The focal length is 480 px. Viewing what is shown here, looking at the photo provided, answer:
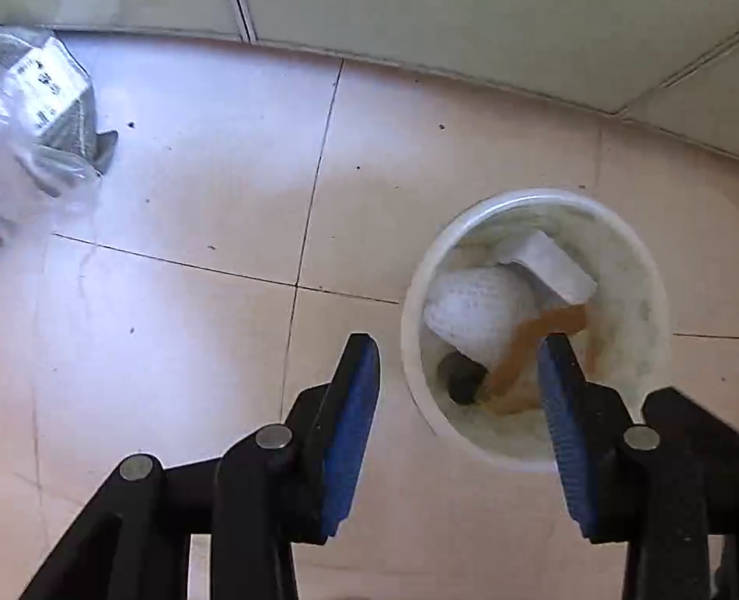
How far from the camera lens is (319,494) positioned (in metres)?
0.076

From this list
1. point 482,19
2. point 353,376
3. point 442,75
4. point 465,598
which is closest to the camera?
point 353,376

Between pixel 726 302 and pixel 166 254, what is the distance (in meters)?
0.587

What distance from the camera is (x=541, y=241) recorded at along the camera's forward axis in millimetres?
311

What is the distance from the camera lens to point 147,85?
0.400m

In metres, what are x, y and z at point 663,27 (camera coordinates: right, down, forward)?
(0.188, -0.177, 0.232)

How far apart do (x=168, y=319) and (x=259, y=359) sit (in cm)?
9.2

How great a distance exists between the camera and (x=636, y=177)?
419 millimetres

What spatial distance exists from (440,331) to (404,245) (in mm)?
126

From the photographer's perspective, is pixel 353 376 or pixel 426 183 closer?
pixel 353 376

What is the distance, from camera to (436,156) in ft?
1.365

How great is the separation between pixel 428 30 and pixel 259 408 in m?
0.347

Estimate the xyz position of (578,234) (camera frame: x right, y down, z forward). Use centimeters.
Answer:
(14.0, -4.2, 29.8)

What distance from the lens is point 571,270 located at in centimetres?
31.1

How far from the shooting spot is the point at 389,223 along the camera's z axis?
418 mm

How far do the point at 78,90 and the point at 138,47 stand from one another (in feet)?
0.253

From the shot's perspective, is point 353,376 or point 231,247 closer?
point 353,376

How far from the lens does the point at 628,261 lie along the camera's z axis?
0.284 meters

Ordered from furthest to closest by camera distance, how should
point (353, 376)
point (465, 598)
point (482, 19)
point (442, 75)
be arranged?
point (465, 598) > point (442, 75) > point (482, 19) > point (353, 376)

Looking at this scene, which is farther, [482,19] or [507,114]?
[507,114]

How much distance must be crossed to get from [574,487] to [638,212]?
431 millimetres

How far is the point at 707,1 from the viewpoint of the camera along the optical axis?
189 millimetres

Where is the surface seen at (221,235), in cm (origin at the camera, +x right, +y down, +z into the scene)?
(-13.4, -5.4, 41.3)
